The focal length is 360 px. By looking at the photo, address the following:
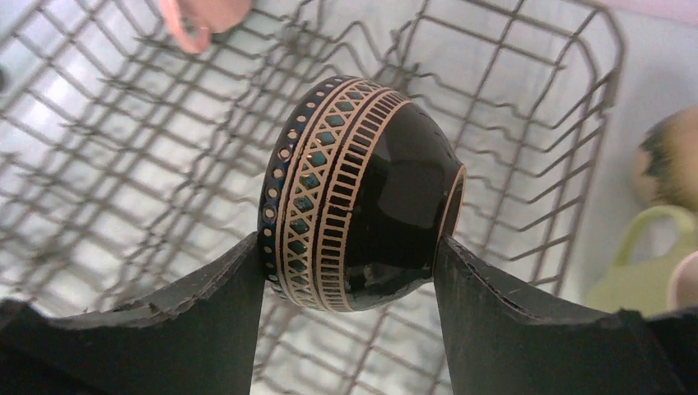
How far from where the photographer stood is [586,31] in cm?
40.2

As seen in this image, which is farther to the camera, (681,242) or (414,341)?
(414,341)

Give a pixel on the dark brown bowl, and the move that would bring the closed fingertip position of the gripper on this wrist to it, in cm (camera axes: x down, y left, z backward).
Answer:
(362, 193), offset (-1.9, -0.4, 3.1)

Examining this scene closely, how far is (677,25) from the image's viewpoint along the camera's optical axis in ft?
1.340

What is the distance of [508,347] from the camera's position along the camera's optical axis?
7.1cm

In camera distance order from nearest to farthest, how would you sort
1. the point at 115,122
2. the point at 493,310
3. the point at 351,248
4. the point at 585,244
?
the point at 493,310, the point at 351,248, the point at 585,244, the point at 115,122

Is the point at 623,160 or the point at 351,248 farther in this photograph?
the point at 623,160

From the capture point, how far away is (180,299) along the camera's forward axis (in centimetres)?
8.0

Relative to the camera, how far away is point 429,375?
28.6 cm

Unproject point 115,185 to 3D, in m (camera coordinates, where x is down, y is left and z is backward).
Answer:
(-0.012, 0.222, -0.330)

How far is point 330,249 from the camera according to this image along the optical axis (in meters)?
0.122

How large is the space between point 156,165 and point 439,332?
11.84 inches

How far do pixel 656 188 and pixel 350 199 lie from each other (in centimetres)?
32.6

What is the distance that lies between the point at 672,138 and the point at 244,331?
359 mm

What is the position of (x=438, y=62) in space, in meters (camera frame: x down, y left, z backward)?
(-0.145, -0.093, -0.380)

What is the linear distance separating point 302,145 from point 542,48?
382 mm

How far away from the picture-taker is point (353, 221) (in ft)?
0.391

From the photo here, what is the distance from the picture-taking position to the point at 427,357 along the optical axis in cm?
29.0
